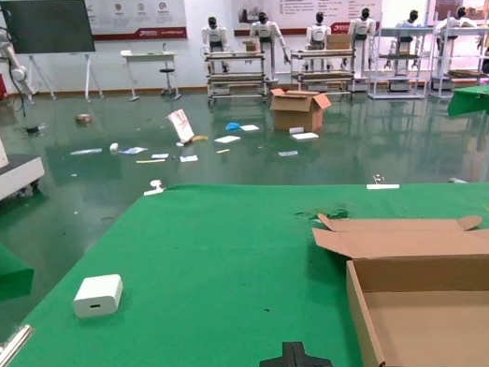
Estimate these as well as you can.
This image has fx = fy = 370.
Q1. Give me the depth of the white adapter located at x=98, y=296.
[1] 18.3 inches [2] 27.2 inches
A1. 1

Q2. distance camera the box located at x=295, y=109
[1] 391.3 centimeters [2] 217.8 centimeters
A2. 1

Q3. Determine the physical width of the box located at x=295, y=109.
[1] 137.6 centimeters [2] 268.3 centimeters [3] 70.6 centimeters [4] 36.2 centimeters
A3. 4

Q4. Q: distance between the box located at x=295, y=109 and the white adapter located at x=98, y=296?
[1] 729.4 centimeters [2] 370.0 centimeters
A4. 2

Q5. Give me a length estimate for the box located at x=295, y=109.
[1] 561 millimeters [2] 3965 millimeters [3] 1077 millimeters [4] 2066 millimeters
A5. 1

